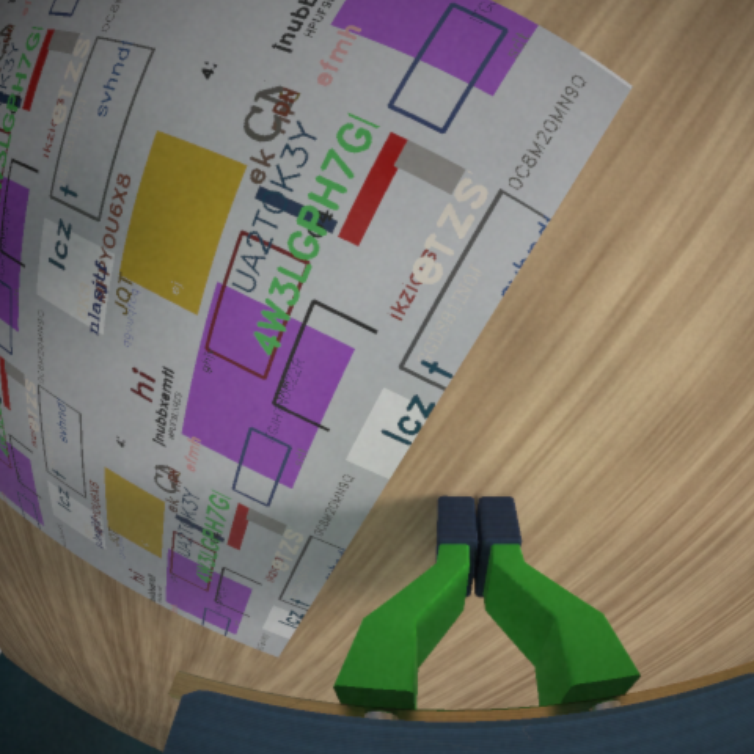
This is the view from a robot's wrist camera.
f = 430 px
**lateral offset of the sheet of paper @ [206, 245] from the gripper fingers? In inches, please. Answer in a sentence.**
With respect to the gripper tips, the lateral displacement of the sheet of paper @ [206, 245] is 2.1in left.

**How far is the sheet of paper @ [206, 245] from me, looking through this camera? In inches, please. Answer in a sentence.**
The estimated depth of the sheet of paper @ [206, 245] from the camera is 2.8in.

